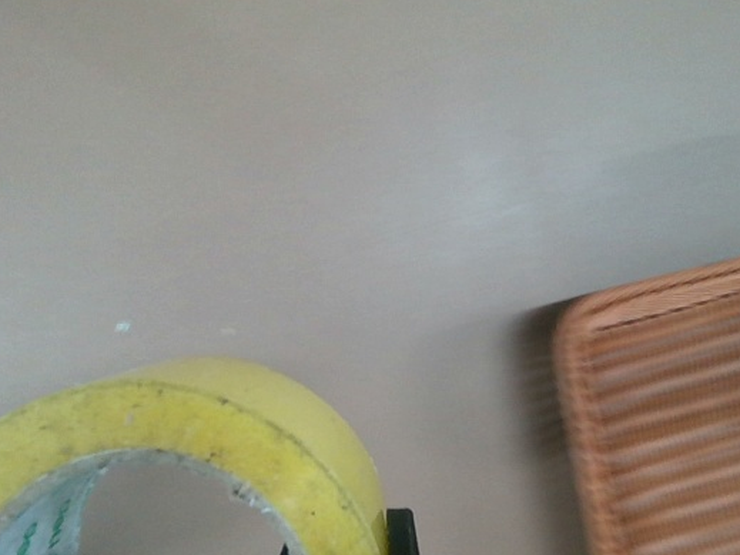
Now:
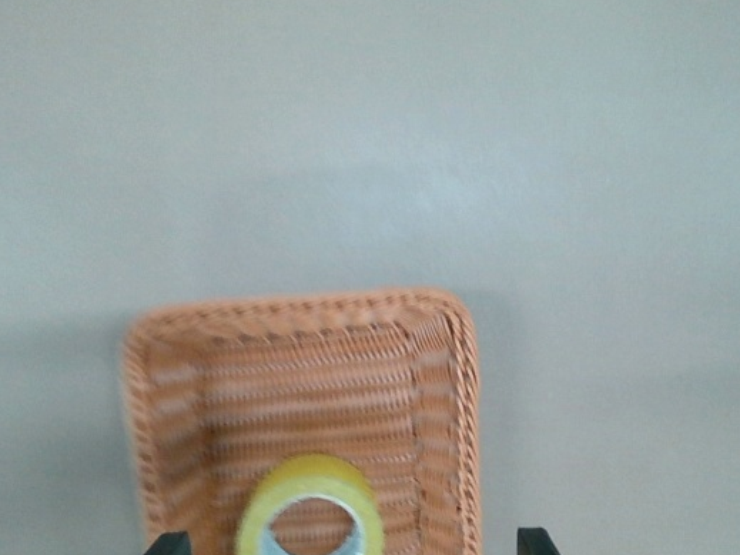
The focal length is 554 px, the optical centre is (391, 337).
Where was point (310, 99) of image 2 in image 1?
[657, 81]
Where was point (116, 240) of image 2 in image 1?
[497, 243]
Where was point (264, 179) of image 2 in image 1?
[624, 164]
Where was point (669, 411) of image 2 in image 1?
out of view
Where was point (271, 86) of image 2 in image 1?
[622, 74]
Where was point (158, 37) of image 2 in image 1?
[520, 42]
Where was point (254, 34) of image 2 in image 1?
[603, 27]
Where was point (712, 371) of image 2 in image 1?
out of view
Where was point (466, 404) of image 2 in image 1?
out of view
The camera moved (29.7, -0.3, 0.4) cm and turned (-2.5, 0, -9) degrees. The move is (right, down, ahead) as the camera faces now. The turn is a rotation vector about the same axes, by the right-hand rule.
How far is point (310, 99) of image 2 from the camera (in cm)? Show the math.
In image 1: (657, 81)
Lens distortion: small
Corrected for the turn = (657, 81) rotated by (2.5, 0, 9) degrees = (702, 97)
Shift in x = 702 - 310 = 392 px
Pixels from centre = 702 - 391 = 311 px
Depth = (focal length * move right - pixels from centre * move ahead) / shift = (554 * 29.7 - 311 * 0.4) / 392 = (16453.8 - 124.4) / 392 = 16329.4 / 392 = 41.7 cm
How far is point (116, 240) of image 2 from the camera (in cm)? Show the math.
In image 1: (497, 243)
Lens distortion: small
Corrected for the turn = (497, 243) rotated by (2.5, 0, 9) degrees = (513, 236)
Shift in x = 513 - 116 = 397 px
Pixels from centre = 513 - 391 = 122 px
Depth = (focal length * move right - pixels from centre * move ahead) / shift = (554 * 29.7 - 122 * 0.4) / 397 = (16453.8 - 48.8) / 397 = 16405 / 397 = 41.3 cm
